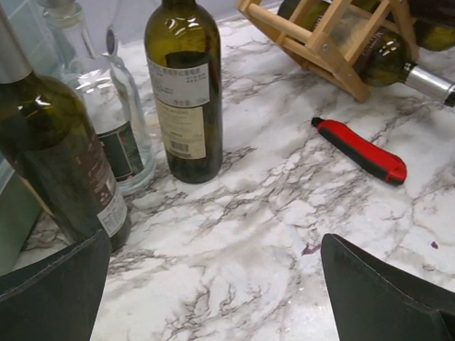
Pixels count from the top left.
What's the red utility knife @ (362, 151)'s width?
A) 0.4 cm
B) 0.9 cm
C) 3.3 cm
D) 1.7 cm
C

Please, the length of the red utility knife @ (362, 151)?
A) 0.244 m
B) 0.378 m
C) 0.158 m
C

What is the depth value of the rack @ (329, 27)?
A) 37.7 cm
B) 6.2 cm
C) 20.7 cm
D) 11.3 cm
A

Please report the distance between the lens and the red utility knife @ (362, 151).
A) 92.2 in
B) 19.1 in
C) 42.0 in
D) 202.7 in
B

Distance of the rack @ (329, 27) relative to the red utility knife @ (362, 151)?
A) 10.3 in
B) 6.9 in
B

